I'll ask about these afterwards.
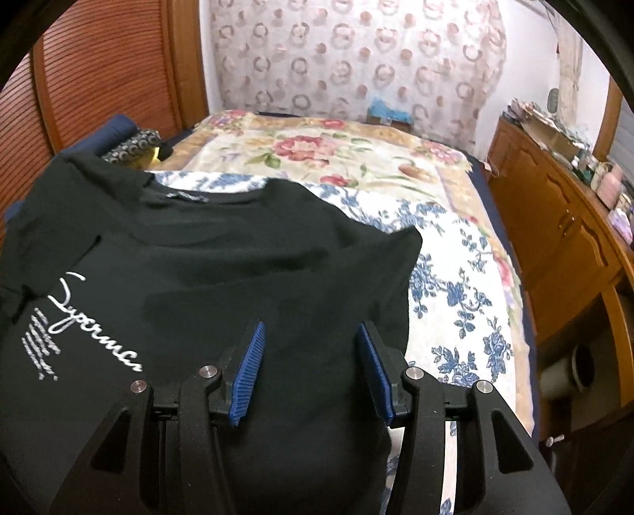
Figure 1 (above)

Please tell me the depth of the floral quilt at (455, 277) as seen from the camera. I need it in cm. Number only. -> 17.2
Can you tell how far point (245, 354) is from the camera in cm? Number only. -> 8.7
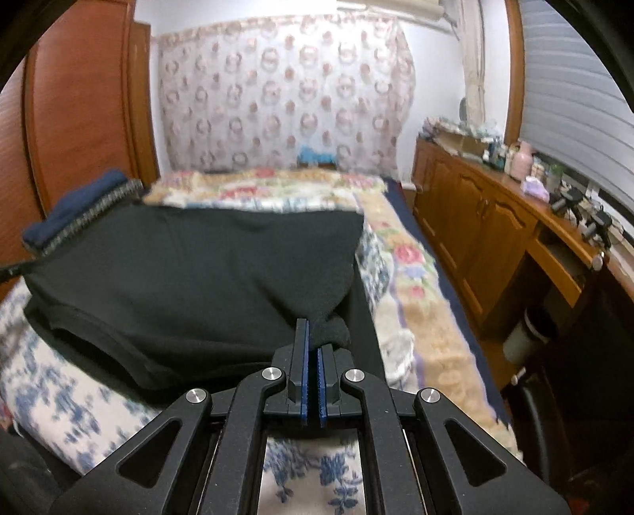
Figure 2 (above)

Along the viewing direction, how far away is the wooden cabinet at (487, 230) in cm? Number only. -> 99.6
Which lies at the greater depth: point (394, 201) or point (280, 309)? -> point (394, 201)
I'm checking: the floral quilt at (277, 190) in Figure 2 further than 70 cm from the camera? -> yep
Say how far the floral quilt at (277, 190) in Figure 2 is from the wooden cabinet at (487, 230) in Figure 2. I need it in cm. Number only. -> 111.9
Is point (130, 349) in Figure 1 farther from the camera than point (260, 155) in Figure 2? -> nope
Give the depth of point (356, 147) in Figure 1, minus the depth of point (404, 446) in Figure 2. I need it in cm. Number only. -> 90.1
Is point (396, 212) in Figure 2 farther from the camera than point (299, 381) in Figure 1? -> yep
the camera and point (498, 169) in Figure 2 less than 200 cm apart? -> yep
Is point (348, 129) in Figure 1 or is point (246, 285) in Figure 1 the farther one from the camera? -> point (348, 129) in Figure 1
